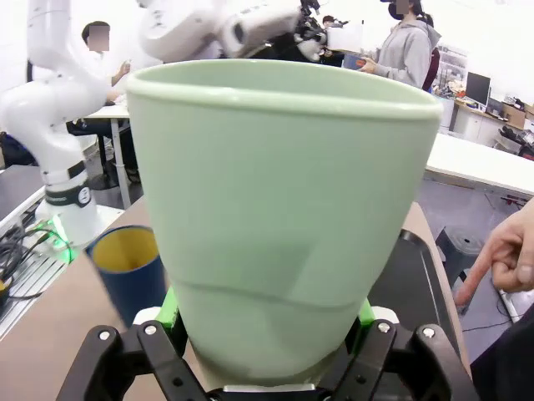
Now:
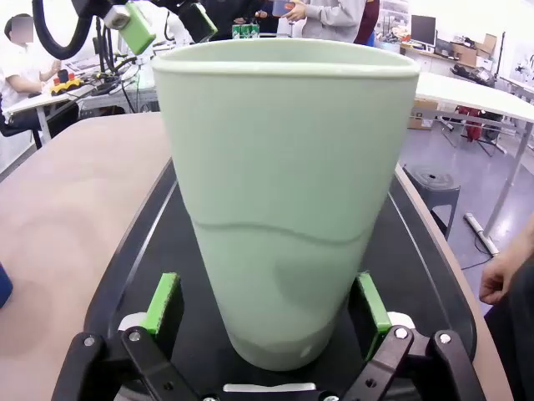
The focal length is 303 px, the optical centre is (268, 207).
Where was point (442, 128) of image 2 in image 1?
[485, 188]
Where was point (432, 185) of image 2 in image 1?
[466, 249]
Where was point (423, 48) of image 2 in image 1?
[475, 106]
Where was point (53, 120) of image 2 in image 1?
[125, 132]
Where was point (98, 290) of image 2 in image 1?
hidden
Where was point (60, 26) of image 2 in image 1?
[134, 38]
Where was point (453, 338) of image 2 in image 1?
on the gripper
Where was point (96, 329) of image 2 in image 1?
hidden
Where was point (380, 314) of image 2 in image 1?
on the gripper
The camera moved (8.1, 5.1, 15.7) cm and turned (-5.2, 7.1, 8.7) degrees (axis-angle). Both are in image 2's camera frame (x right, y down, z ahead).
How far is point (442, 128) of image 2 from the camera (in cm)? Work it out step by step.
Same point in image 1: (485, 188)
Lens distortion: too large to triangulate
Estimated depth ~ 309.3 cm
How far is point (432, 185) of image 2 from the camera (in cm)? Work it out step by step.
Same point in image 1: (466, 249)
Lens distortion: too large to triangulate
Estimated depth ~ 126.8 cm
